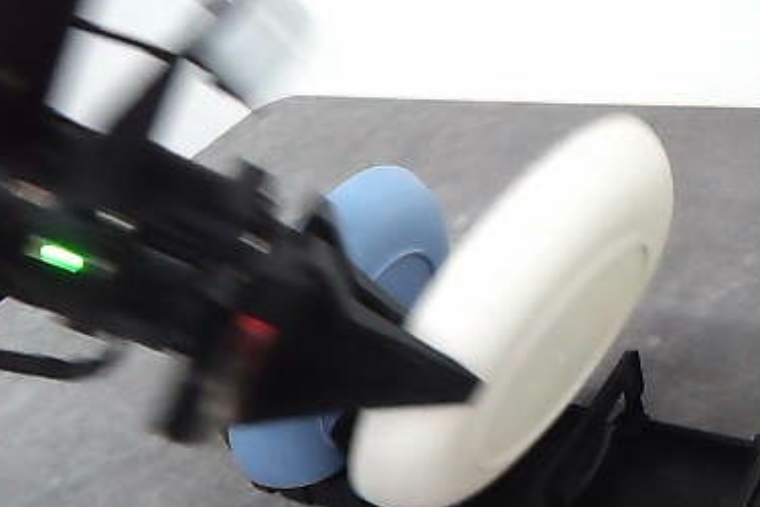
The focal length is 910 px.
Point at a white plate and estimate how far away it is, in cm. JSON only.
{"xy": [532, 301], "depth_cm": 31.3}
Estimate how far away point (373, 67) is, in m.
1.01
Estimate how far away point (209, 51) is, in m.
0.30
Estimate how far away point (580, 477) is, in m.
0.48
